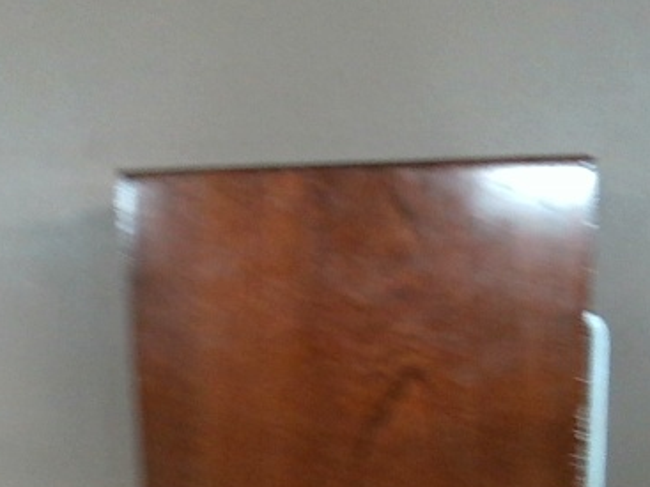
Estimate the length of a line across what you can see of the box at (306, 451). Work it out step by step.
True size ≈ 25.3 cm
Edges: (140, 458), (581, 442)
Apparent size = √((581 − 140)² + (458 − 442)²) = 441 px
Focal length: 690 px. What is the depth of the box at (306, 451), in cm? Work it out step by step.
Depth = focal length × true size / apparent size = 690 × 25.3 / 441 = 39.6 cm
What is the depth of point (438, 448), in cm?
39.3
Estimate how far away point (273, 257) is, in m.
0.376
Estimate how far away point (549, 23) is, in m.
0.560
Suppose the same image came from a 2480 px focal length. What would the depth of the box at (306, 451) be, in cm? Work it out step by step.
Depth = focal length × true size / apparent size = 2480 × 25.3 / 441 = 142.3 cm
